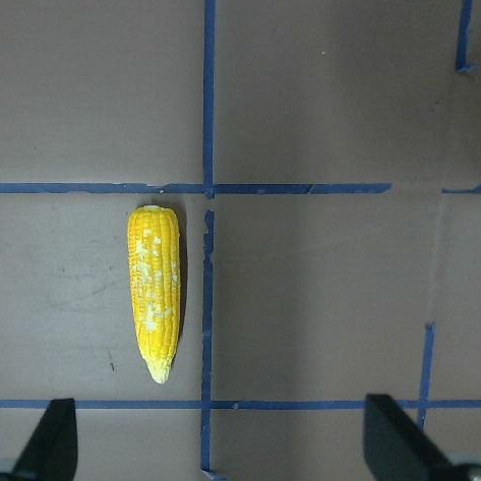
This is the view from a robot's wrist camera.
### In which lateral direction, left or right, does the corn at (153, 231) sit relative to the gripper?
left

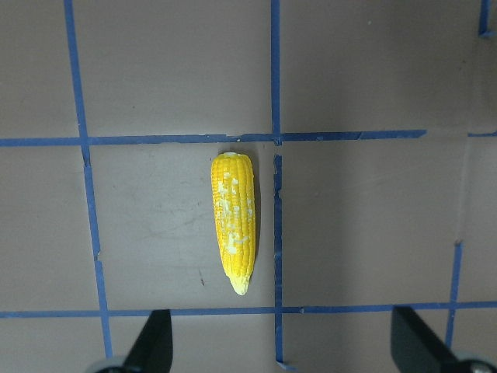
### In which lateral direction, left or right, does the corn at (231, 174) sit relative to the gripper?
left

